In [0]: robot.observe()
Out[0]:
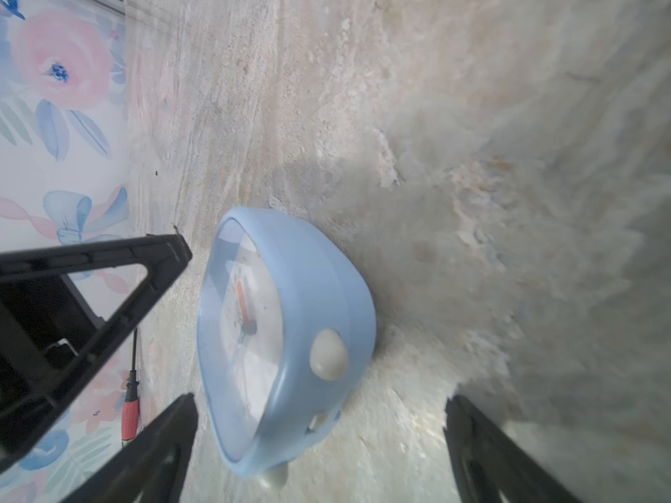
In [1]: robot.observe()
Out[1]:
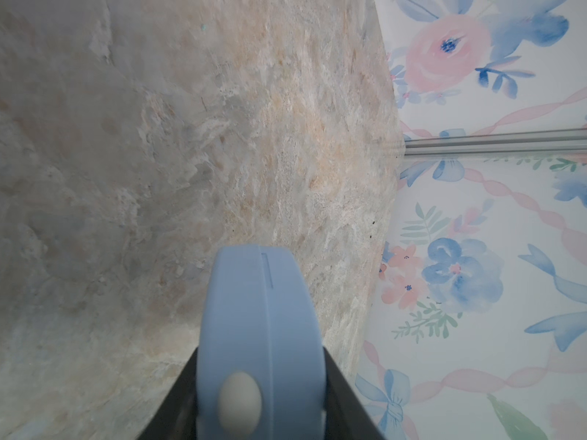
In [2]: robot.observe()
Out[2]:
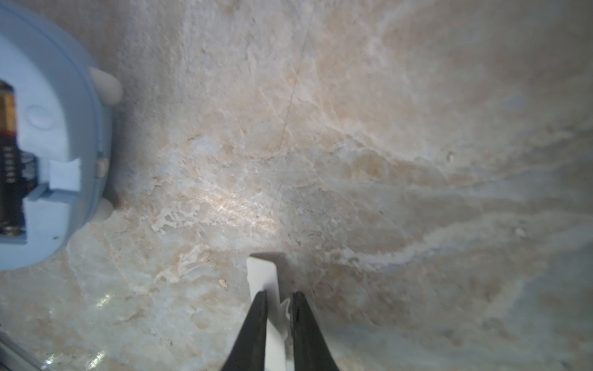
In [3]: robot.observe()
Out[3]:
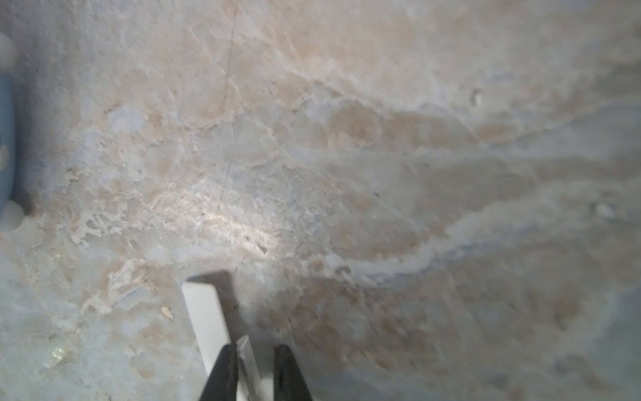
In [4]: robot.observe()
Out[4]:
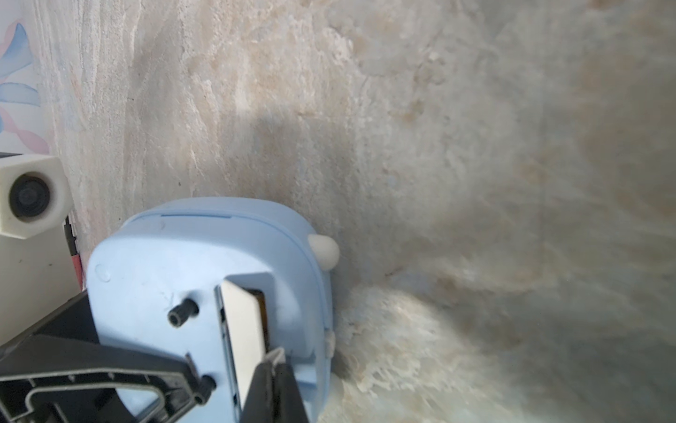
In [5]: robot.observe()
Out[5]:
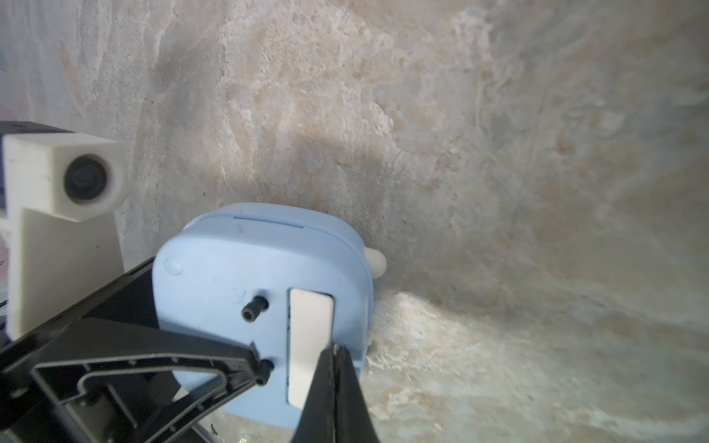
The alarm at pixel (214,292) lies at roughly 0.09 m from the camera.
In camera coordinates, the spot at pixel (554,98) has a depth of 0.08 m.
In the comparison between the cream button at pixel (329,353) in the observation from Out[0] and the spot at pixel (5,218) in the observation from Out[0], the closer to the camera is the cream button at pixel (329,353) in the observation from Out[0].
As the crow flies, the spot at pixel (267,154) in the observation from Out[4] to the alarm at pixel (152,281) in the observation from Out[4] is 0.07 m.
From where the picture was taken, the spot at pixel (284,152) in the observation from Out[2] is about 0.09 m away.
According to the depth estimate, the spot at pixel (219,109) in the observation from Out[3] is 0.08 m from the camera.
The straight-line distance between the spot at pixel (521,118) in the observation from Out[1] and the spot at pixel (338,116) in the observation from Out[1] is 0.48 m.
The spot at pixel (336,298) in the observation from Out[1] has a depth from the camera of 0.39 m.
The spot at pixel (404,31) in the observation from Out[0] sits 0.11 m from the camera.
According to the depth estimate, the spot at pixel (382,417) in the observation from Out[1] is 0.54 m from the camera.
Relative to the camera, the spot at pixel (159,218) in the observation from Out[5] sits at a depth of 0.21 m.
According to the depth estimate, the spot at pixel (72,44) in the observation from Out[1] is 0.10 m from the camera.
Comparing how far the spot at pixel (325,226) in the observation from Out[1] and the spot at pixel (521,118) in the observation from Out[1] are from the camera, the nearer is the spot at pixel (325,226) in the observation from Out[1].
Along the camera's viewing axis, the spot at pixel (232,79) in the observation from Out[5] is 0.14 m out.
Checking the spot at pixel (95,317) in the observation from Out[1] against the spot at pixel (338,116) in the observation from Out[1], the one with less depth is the spot at pixel (95,317) in the observation from Out[1].
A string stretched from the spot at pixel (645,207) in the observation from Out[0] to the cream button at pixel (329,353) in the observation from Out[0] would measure 0.09 m.
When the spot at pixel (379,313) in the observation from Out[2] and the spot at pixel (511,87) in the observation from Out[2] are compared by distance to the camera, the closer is the spot at pixel (511,87) in the observation from Out[2].
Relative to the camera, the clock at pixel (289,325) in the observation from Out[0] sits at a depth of 0.09 m.
